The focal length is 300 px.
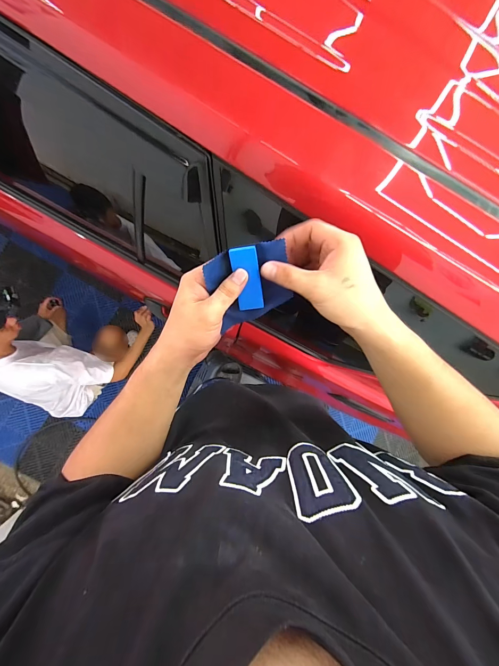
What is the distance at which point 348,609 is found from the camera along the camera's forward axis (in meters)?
0.15

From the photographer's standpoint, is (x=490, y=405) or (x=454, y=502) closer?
(x=454, y=502)

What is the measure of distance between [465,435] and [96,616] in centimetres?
33.8

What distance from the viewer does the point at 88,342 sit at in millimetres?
2196

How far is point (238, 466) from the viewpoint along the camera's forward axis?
0.28m

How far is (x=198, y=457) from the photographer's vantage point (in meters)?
0.30

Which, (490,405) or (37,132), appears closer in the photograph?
(490,405)

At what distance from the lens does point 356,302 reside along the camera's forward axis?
0.29 m

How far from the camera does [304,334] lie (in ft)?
3.86

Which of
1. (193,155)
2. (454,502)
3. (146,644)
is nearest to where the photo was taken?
(146,644)

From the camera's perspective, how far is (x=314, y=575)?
0.558 feet

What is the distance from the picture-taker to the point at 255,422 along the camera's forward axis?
387 millimetres

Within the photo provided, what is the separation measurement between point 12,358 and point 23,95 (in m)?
1.04

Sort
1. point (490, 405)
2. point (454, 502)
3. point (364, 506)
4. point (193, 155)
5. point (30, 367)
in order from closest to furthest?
point (364, 506) → point (454, 502) → point (490, 405) → point (193, 155) → point (30, 367)

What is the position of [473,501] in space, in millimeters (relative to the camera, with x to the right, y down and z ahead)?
(183, 137, 248)

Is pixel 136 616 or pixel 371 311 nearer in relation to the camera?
pixel 136 616

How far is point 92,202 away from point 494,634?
4.682ft

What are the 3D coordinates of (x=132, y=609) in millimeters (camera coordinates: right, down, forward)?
(-62, 145, 160)

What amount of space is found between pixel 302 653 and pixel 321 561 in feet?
0.13

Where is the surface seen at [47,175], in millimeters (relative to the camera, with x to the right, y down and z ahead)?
(-949, -739, 1427)

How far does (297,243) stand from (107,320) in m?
2.00

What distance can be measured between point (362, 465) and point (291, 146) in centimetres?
77.7

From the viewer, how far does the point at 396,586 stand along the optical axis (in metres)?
0.17
